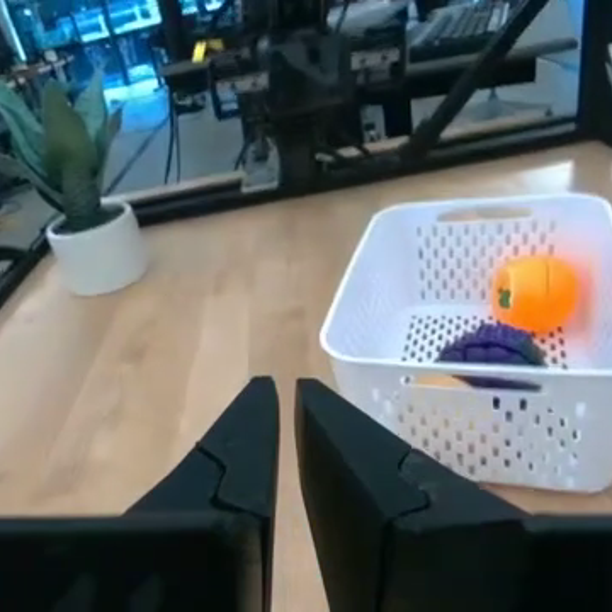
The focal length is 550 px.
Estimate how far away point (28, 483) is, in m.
0.370
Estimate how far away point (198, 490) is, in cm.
6.3
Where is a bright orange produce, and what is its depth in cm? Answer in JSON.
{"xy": [534, 281], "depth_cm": 35.0}
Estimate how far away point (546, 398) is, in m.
0.232
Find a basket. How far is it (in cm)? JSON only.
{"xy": [543, 436], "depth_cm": 24.9}
